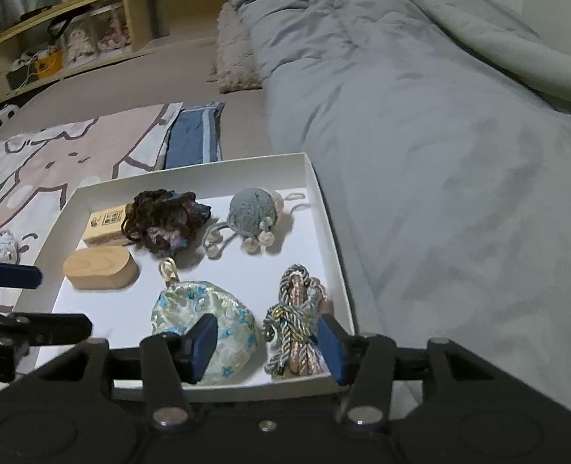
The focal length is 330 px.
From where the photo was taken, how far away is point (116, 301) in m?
0.31

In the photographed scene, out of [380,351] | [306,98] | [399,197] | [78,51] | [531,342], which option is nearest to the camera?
[380,351]

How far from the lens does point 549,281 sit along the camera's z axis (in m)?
0.15

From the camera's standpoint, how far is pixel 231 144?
0.56m

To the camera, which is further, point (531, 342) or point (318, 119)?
point (318, 119)

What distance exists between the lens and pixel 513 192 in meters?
0.20

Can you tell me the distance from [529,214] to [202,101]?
709 mm

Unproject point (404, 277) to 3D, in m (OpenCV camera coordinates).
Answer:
(0.078, 0.030, 0.208)

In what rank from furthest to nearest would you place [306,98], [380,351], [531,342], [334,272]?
[306,98]
[334,272]
[531,342]
[380,351]

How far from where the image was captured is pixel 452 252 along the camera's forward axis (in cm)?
18.6

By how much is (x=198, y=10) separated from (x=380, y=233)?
1331 mm

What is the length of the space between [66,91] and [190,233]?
0.95 m

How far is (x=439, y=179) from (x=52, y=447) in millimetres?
256

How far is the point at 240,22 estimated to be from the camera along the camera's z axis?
755 millimetres

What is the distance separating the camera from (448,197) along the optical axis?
0.21m

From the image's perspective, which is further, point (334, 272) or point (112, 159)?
point (112, 159)

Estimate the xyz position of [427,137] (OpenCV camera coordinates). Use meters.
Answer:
(0.123, -0.082, 0.263)

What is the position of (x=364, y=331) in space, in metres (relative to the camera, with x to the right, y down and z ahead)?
(0.058, 0.071, 0.228)

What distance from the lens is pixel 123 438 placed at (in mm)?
44

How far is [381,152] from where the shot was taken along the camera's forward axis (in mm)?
289

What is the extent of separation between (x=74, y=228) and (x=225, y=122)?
14.36 inches

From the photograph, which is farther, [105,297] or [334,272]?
[105,297]

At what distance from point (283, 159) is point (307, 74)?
0.21m
